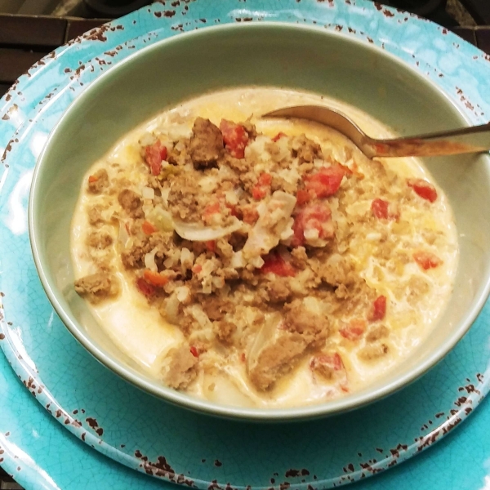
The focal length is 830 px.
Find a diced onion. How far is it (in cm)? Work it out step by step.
Position in the image: (203, 231)
Edges: (176, 231), (241, 226)
Size in pixels = √((241 - 176)² + (231 - 226)²) = 65 px
Real size ≈ 2.1 cm
Depth = focal length · real size / size in pixels = 830 · 2.1 / 65 = 26.8 cm
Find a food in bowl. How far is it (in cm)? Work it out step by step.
Position in the image: (260, 251)
Edges: (74, 219), (450, 287)
Size in pixels = √((450 - 74)² + (287 - 219)²) = 382 px
Real size ≈ 12.6 cm
Depth = focal length · real size / size in pixels = 830 · 12.6 / 382 = 27.4 cm
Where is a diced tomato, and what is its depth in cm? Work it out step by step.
Position in the image: (325, 180)
Edges: (306, 189), (345, 171)
Size in pixels = √((345 - 306)² + (189 - 171)²) = 43 px
Real size ≈ 1.5 cm
Depth = focal length · real size / size in pixels = 830 · 1.5 / 43 = 29.0 cm
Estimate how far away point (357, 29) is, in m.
0.324
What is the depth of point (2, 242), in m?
0.280
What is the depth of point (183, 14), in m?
0.327
